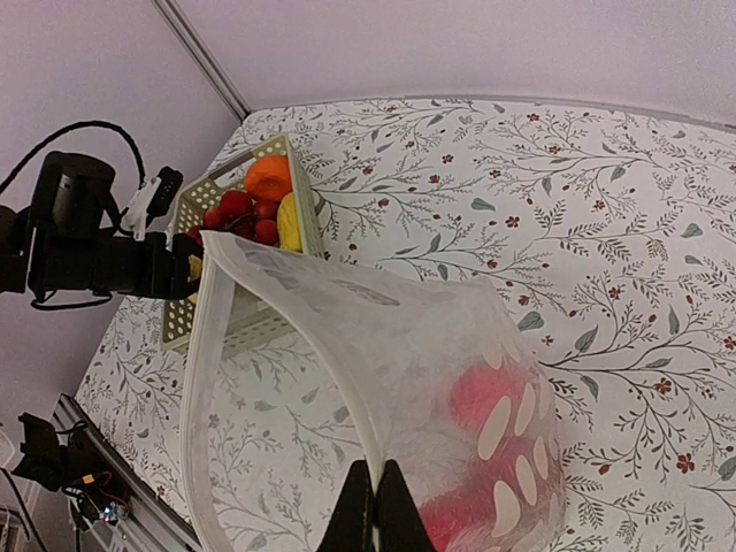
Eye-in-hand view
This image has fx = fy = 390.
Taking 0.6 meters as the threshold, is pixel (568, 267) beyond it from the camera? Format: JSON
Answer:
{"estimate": false}
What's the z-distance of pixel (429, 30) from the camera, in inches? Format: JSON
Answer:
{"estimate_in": 20.0}
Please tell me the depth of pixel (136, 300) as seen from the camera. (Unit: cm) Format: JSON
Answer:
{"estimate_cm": 61.0}
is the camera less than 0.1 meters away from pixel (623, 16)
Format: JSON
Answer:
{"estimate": false}
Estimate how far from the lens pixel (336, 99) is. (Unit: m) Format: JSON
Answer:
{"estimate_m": 0.700}
